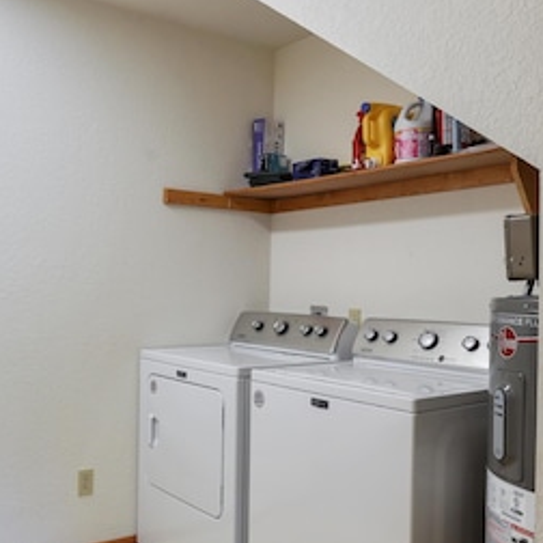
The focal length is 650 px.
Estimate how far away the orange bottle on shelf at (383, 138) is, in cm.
241.7
